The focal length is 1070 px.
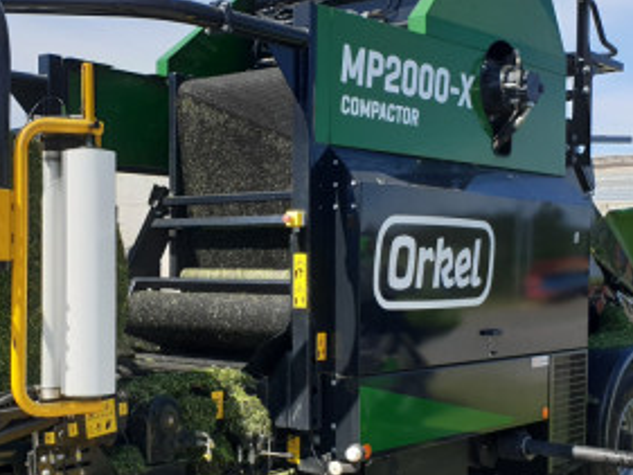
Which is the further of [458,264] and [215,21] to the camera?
[458,264]

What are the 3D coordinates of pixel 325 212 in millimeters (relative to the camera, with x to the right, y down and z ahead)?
(34, -100, 4340)

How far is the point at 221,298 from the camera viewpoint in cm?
497

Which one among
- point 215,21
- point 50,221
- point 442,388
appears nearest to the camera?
point 50,221

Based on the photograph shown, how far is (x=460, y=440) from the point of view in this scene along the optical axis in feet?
16.2

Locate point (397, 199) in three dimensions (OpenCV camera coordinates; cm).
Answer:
(33, -16, 445)

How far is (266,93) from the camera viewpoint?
4.99 metres

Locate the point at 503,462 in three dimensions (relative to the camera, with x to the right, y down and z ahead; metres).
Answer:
(0.95, 1.15, 5.55)

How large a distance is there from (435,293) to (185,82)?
5.93 ft

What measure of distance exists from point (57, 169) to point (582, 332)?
3459mm

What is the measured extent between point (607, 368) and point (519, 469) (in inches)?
38.4

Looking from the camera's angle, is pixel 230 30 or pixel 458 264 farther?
pixel 458 264

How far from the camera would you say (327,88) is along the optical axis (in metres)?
4.36

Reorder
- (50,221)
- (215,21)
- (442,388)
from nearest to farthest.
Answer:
(50,221), (215,21), (442,388)

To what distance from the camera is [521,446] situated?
5.27 metres

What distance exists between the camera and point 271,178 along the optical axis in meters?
5.01

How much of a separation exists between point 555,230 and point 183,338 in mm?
1949

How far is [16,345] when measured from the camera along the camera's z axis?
3.10m

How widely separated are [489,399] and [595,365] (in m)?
1.39

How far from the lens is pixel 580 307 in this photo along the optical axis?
5756 millimetres

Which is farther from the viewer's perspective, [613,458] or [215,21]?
[613,458]

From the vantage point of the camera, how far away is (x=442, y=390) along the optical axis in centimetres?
474

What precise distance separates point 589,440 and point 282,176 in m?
2.39
